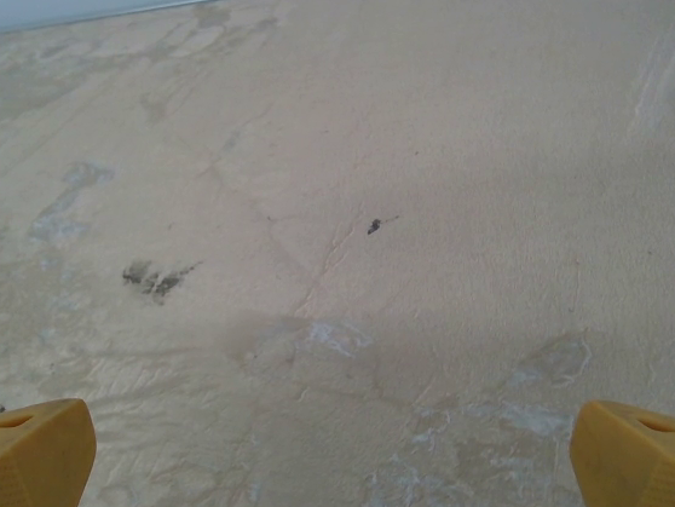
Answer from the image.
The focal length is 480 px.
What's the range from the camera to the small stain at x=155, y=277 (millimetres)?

207 mm

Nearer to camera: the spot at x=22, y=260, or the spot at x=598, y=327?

the spot at x=598, y=327

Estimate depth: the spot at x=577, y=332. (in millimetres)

167 mm

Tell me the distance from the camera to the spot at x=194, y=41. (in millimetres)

335 mm

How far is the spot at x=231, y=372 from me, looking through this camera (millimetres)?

175 mm

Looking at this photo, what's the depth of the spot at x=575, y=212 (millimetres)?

199 mm

